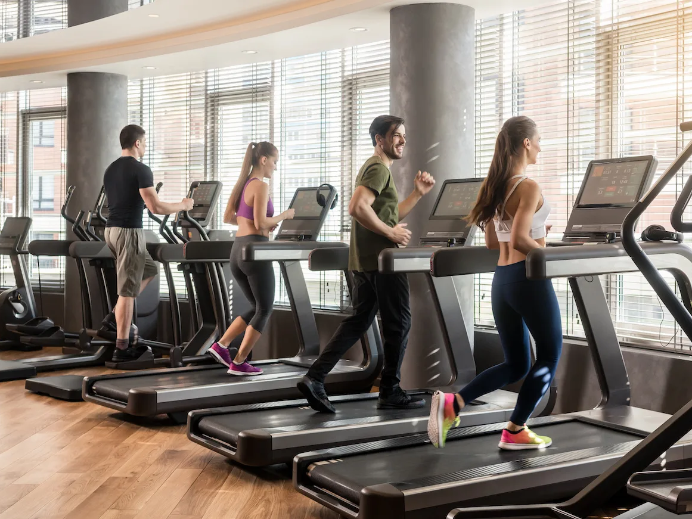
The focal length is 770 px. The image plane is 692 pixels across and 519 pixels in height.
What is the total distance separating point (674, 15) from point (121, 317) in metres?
4.27

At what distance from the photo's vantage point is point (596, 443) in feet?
10.7

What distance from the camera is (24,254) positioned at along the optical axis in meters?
7.51

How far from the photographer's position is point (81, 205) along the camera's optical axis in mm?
7382

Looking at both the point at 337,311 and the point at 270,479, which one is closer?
the point at 270,479

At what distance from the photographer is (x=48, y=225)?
8.47m

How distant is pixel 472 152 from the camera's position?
16.6 ft

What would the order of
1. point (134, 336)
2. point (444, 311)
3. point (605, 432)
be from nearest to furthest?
point (605, 432) < point (444, 311) < point (134, 336)

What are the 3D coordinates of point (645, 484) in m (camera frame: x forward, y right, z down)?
(2.08, 0.81, 0.61)

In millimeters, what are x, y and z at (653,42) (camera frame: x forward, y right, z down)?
(4516, 1797, -1268)

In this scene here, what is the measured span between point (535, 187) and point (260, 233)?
221 cm

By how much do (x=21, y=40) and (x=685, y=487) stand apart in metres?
6.40

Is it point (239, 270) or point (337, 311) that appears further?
point (337, 311)

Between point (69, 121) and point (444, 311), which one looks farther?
point (69, 121)

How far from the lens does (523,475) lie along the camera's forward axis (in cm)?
280

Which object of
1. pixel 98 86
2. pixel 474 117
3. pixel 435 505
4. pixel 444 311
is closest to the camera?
pixel 435 505

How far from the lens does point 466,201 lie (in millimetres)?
4231

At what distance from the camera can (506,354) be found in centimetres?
319

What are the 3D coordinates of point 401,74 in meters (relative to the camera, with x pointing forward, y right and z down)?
(5.03, 0.36, -1.20)

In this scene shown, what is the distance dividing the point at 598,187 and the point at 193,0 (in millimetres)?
3128

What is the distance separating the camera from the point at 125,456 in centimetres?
384

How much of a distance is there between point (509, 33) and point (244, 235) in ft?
7.55

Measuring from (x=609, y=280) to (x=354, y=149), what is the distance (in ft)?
8.23
